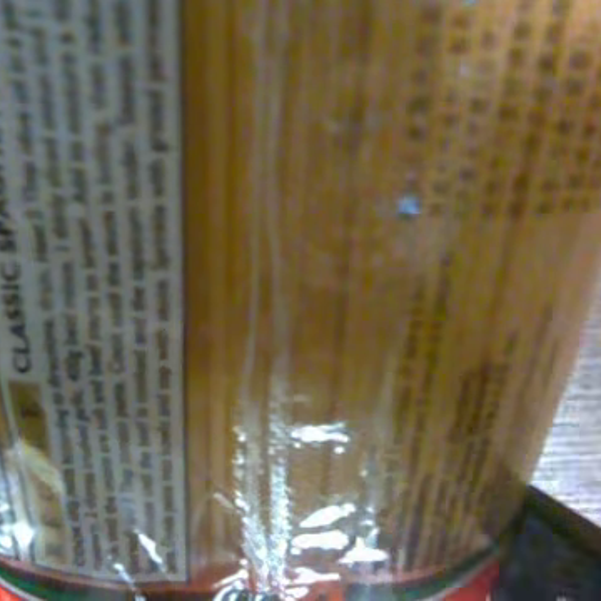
What move do the gripper fingers need, in their own frame, to reach the spaghetti pack seen at (232, 251)? (in cm)
right: 0.1; up: 5.6; back: 2.8
